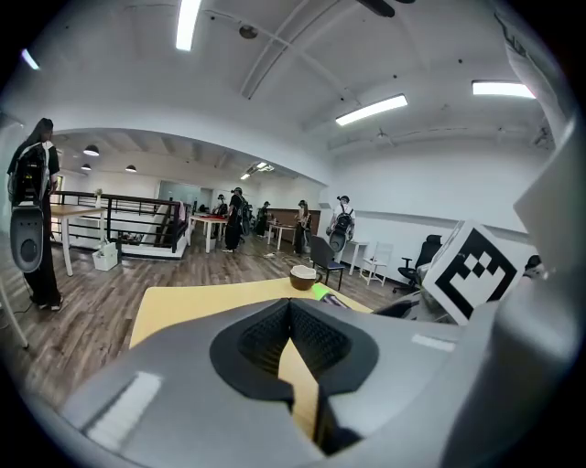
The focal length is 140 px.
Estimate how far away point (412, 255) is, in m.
2.476
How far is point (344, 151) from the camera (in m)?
3.770
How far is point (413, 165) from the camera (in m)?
2.376
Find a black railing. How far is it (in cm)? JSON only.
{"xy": [171, 228], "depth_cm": 221.9}
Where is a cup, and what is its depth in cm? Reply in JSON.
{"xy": [304, 277], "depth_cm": 47.9}
